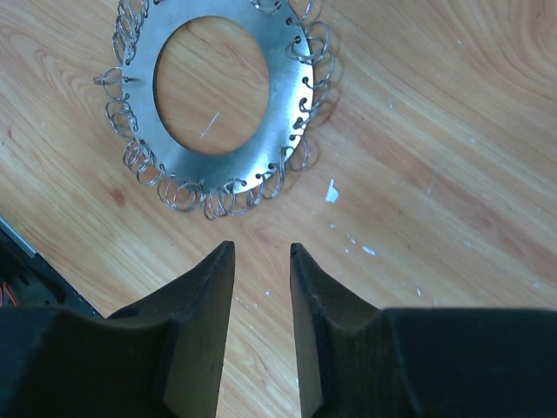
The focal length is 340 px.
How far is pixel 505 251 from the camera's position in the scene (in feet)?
0.60

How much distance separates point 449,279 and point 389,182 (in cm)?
6.7

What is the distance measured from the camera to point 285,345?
0.805 ft

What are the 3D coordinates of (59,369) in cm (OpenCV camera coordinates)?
(-2.3, 1.7, 3.5)

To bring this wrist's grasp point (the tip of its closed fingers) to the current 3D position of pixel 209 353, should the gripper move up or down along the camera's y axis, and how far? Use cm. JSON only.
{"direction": "down", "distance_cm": 2.2}

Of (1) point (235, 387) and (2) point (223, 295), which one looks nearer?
(2) point (223, 295)

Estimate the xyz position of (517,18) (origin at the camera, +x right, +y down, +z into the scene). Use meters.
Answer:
(0.115, -0.089, 0.159)

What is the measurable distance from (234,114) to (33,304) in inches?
11.29

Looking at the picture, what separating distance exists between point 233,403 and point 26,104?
30.8 cm

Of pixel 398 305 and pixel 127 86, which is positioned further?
pixel 127 86

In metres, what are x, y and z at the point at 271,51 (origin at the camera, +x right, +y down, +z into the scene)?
(-0.002, -0.093, 0.202)

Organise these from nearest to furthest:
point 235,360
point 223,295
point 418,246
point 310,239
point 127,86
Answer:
point 223,295
point 418,246
point 310,239
point 127,86
point 235,360

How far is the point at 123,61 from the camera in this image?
240 mm

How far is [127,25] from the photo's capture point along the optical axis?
0.773 ft

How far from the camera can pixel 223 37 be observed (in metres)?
0.21

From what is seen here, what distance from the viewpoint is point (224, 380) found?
0.27 metres

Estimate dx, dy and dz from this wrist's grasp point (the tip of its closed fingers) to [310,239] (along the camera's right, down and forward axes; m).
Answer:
(0.029, 0.002, 0.072)

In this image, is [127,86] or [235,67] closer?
[235,67]

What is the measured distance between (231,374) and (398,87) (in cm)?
24.0

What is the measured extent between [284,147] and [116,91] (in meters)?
0.14

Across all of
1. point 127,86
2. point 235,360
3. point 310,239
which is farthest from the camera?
point 235,360

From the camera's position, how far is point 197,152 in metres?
0.24

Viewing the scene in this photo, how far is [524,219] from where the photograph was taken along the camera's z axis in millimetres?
176

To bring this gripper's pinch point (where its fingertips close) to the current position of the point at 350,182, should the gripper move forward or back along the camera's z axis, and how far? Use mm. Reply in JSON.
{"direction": "forward", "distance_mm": 55}

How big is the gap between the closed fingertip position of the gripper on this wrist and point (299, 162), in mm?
82

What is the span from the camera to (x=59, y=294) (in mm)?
321

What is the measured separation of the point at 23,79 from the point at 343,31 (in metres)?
0.27
